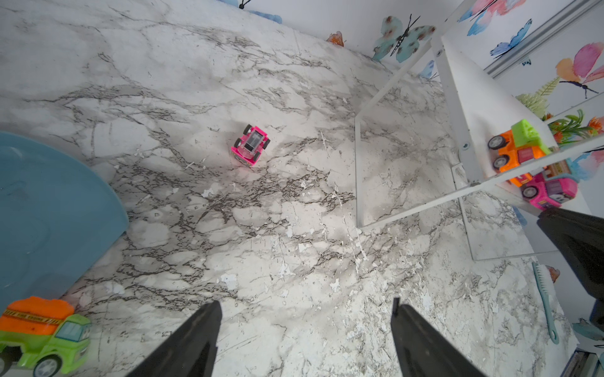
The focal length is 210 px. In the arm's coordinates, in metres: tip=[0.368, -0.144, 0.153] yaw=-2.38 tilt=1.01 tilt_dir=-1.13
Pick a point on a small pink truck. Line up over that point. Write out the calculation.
Small pink truck: pixel (251, 145)
Spot straight below the gripper: (241, 308)
Offset right in the image ~ -0.016 m, ignoring height (the point only appears right of the landing spot because of the viewpoint)
Offset up in the image ~ 0.154 m
Image right, in the arm's axes = (cos(yaw), sin(yaw)) = (cos(-2.38), sin(-2.38)) = (-0.724, -0.690)
Image up, in the arm's axes = (-sin(yaw), cos(yaw)) = (0.690, -0.724)
Move = offset right * image right + offset up * image up = -0.016 * (-0.724, -0.690) + 0.154 * (0.690, -0.724) = (0.118, -0.100) m
Goal = tip + move = (0.368, -0.144) + (0.118, -0.100) = (0.486, -0.244) m
Length of the move = sqrt(0.118**2 + (-0.100)**2) = 0.155 m
Lined up to begin with (within 0.02 m)? 0.155 >= 0.02, so no
